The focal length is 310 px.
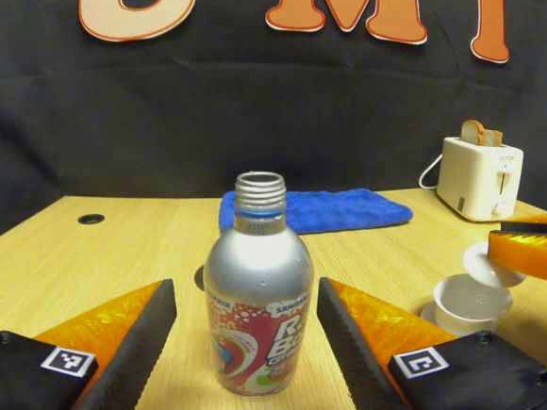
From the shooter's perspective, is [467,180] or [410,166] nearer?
[467,180]

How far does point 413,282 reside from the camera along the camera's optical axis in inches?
13.18

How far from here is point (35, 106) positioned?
0.443 metres

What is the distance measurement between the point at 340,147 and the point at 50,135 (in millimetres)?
612

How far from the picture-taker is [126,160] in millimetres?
548

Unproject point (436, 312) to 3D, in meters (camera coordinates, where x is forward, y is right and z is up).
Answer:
(0.232, 0.149, -0.117)

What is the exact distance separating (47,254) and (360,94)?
0.646 meters

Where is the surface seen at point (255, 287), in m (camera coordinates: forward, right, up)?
(0.138, -0.008, -0.045)

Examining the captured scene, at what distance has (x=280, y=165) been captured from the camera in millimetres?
597

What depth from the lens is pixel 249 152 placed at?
1.877ft

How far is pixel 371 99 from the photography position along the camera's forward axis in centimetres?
56.0

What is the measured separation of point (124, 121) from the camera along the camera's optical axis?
507mm

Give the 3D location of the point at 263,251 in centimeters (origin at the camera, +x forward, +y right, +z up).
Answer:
(14.3, -0.4, -2.5)

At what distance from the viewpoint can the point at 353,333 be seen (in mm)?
108

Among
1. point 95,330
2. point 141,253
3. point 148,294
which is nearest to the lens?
point 95,330

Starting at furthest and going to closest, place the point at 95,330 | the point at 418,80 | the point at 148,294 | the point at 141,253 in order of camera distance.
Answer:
the point at 418,80 → the point at 141,253 → the point at 148,294 → the point at 95,330

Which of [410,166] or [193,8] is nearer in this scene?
[193,8]

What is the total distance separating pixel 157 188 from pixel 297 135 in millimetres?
309

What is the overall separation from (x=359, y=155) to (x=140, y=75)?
1.570ft

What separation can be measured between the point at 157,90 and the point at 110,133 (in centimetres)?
13.9

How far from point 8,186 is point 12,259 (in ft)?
1.058

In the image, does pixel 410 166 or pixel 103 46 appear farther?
pixel 410 166

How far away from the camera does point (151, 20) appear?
411 millimetres
